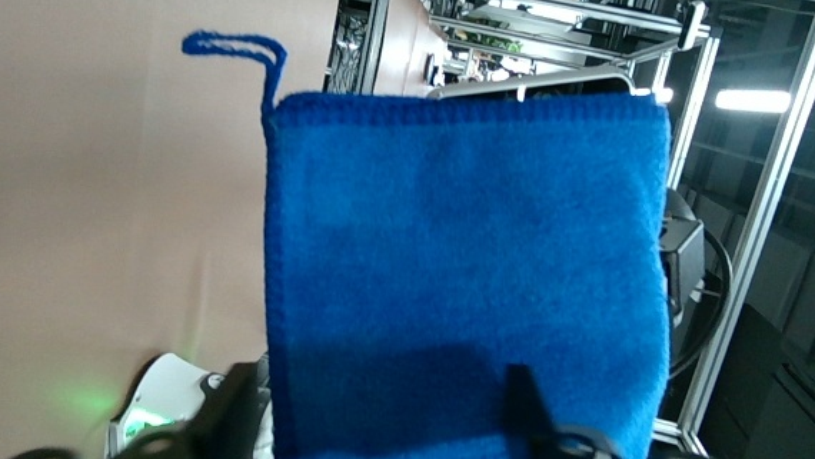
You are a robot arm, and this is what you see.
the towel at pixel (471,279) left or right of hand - Right.
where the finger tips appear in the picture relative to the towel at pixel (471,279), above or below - Below.
